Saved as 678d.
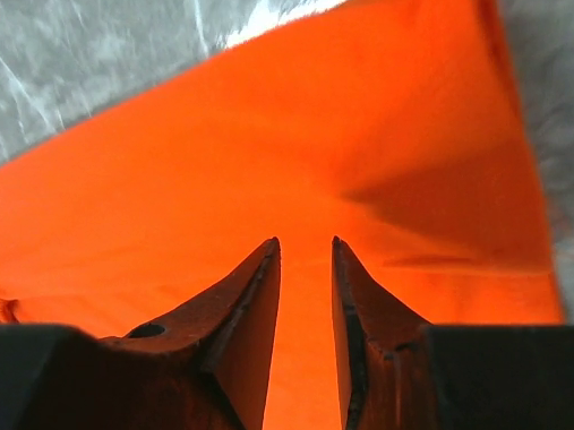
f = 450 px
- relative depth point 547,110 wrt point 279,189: -6.0 cm
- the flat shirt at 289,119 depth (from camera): 16.2 cm
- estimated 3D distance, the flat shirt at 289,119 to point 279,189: 3.1 cm
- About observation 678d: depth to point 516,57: 11.8 cm
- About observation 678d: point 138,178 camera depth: 21.7 cm
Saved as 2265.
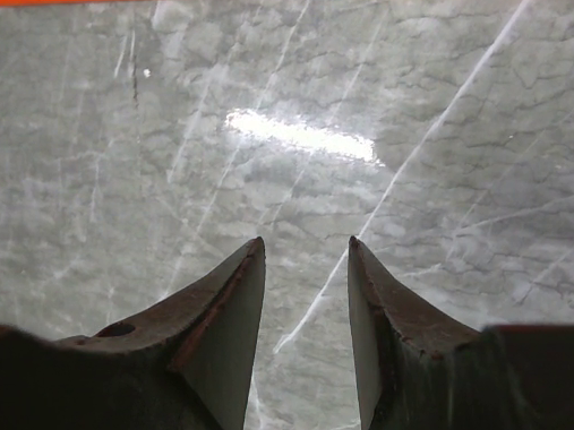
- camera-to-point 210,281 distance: 10.9 cm
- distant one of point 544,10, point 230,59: point 230,59
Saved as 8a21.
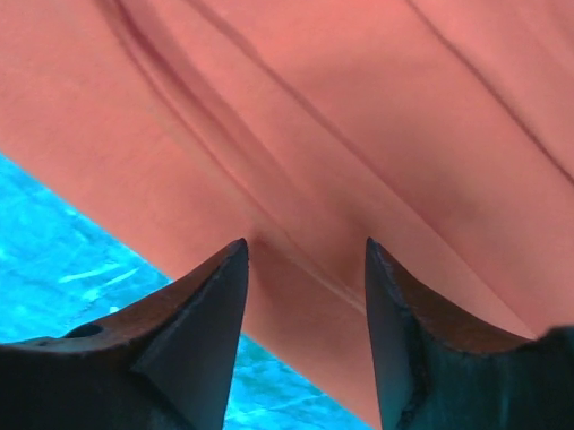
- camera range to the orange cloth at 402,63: 13.4 cm
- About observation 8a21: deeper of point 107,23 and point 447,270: point 447,270
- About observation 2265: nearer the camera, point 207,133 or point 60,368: point 60,368
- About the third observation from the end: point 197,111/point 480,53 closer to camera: point 480,53
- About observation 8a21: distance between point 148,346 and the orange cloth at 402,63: 10.9 cm
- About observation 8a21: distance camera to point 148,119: 14.6 cm
